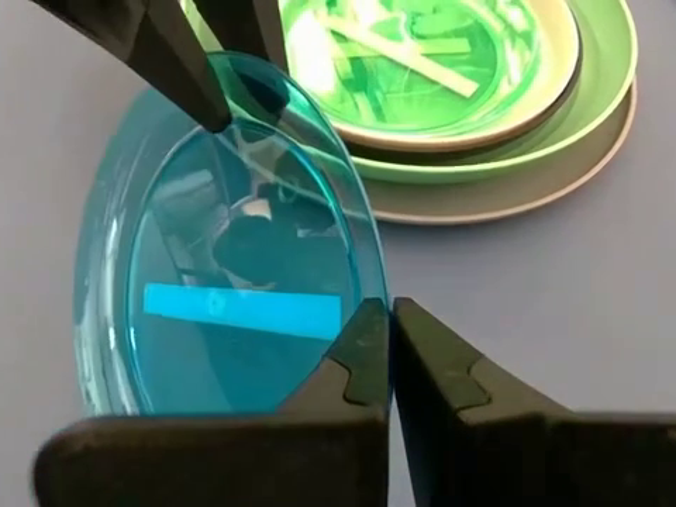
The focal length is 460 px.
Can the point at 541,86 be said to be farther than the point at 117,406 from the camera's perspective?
Yes

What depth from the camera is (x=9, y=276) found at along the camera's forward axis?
0.722ft

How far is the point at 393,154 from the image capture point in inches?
8.57

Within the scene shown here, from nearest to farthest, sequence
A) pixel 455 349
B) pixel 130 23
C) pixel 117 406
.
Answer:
1. pixel 455 349
2. pixel 130 23
3. pixel 117 406

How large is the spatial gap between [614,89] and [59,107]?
1.038ft

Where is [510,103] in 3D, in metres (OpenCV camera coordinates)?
(0.089, -0.077, 0.233)

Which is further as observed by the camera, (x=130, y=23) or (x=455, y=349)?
(x=130, y=23)

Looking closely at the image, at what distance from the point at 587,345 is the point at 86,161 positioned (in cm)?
27.7

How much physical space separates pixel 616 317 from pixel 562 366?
40 millimetres

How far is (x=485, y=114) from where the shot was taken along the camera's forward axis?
232 millimetres

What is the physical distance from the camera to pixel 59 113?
276 mm

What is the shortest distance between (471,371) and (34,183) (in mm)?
264

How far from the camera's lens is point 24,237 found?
0.760 feet

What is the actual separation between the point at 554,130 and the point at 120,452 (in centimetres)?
24.0

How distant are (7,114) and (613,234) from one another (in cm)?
35.3

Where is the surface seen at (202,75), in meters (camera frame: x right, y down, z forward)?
(-0.040, -0.052, 0.134)

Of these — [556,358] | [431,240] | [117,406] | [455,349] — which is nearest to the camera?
[455,349]

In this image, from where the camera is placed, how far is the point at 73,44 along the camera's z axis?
0.307m

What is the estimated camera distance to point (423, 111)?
0.241 m

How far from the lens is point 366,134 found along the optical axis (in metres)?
0.215

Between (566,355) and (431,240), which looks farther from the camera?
(431,240)

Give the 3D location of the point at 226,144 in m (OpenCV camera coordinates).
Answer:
(-0.036, -0.036, 0.149)

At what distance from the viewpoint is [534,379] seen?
7.79 inches
